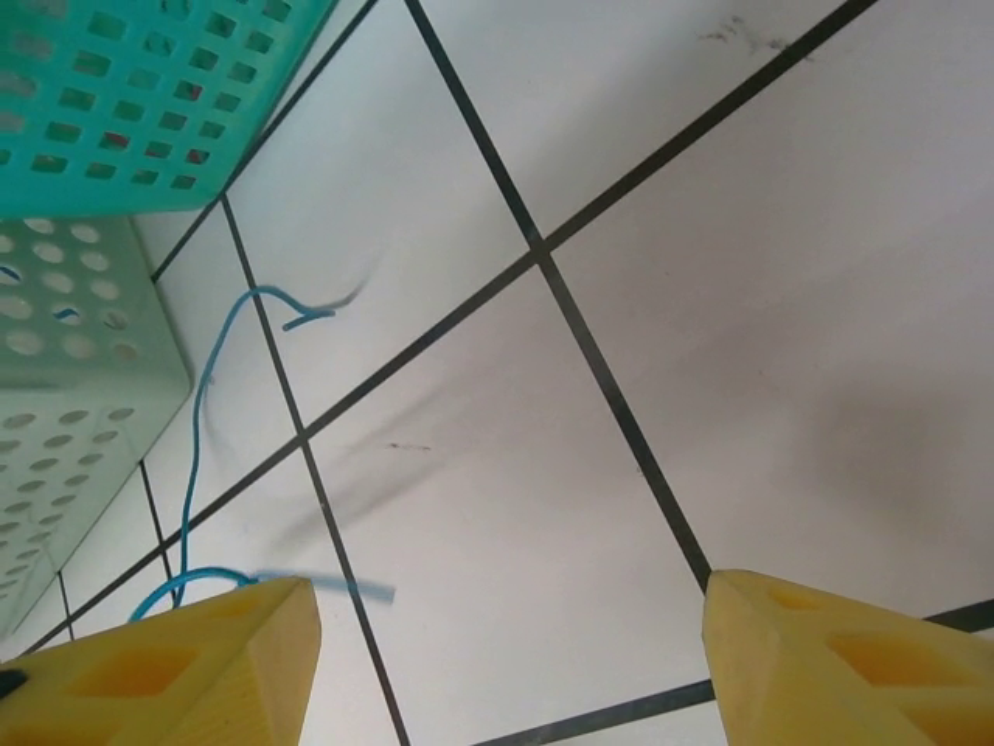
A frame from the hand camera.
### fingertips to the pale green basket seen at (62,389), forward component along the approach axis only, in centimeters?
About 10.0 cm.

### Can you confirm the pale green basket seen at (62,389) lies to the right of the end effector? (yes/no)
no

